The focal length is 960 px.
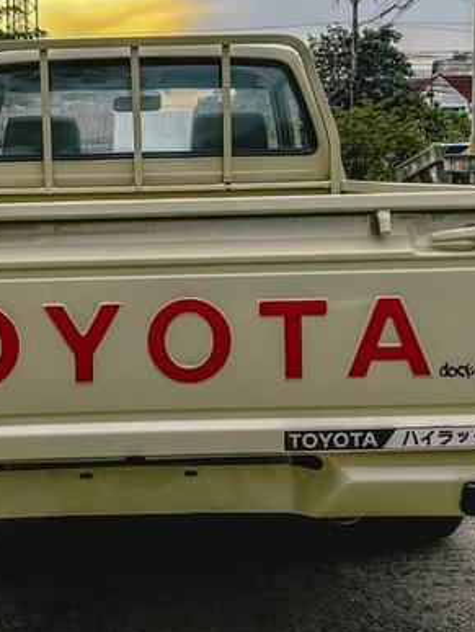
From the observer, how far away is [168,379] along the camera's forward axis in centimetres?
230

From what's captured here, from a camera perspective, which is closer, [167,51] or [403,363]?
[403,363]

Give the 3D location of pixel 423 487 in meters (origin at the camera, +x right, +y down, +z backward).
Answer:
(0.44, 0.41, -2.41)

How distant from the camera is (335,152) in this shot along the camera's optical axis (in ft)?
13.7

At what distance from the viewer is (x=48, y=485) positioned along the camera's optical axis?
2.39 meters

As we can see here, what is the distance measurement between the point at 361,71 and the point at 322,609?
52.4 metres

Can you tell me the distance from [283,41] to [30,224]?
2.39m

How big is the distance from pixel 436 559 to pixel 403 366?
1.37 metres

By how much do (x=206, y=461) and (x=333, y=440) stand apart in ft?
1.03

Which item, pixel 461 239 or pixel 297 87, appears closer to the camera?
pixel 461 239

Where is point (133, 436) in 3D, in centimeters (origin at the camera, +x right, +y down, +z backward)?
(-25, 29, -230)

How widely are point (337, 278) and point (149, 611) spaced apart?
133 cm

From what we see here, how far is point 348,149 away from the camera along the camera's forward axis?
2841 cm

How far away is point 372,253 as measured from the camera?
2.27 m

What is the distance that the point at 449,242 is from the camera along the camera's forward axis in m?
2.29

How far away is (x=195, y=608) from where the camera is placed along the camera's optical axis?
3.03 m

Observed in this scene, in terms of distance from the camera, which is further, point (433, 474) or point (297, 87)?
point (297, 87)

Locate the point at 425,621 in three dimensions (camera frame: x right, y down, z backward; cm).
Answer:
(55, 90, -301)

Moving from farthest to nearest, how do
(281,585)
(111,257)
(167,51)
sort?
(167,51) > (281,585) > (111,257)

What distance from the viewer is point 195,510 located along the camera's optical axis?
2.45 metres

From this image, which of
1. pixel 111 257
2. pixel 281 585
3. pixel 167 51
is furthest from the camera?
pixel 167 51

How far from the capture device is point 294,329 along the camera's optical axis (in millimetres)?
2293

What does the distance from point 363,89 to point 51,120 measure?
50.4 meters
